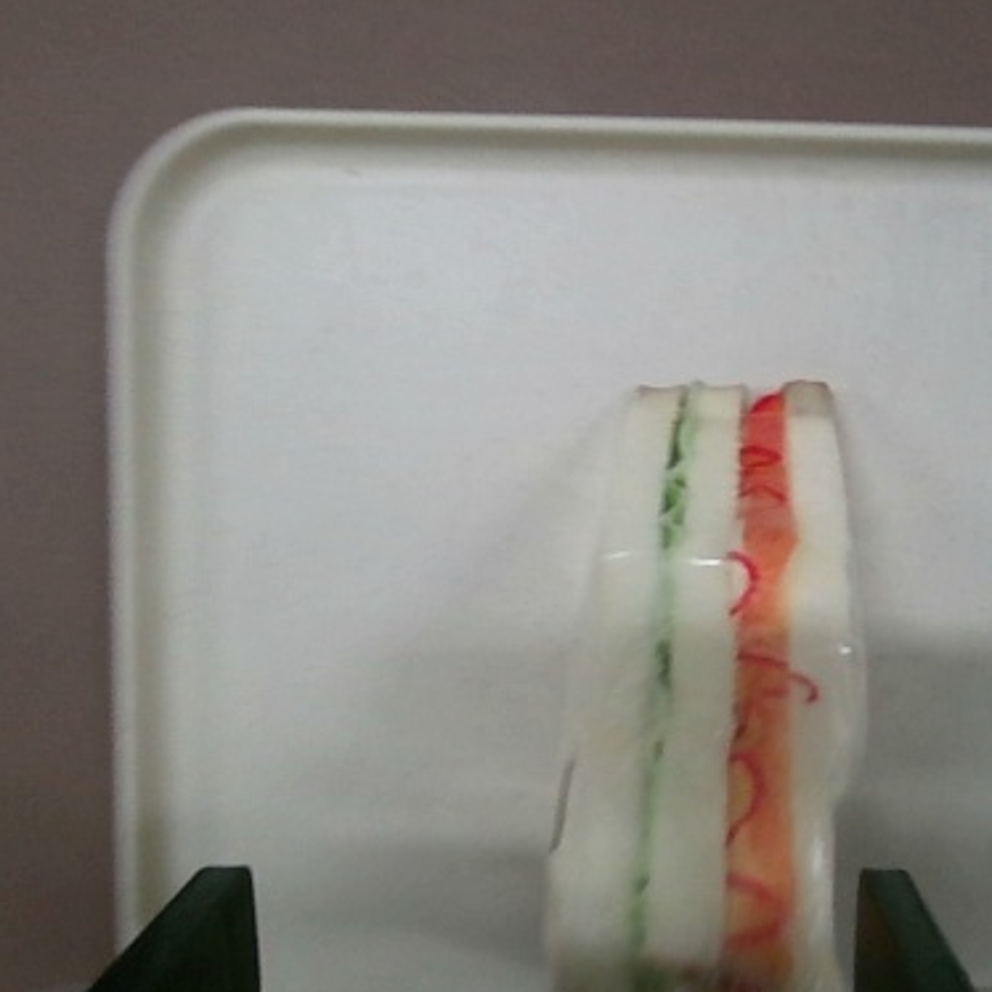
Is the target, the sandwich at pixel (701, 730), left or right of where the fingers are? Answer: right
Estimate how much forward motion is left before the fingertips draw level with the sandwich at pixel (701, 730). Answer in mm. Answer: The sandwich at pixel (701, 730) is 20 mm ahead.
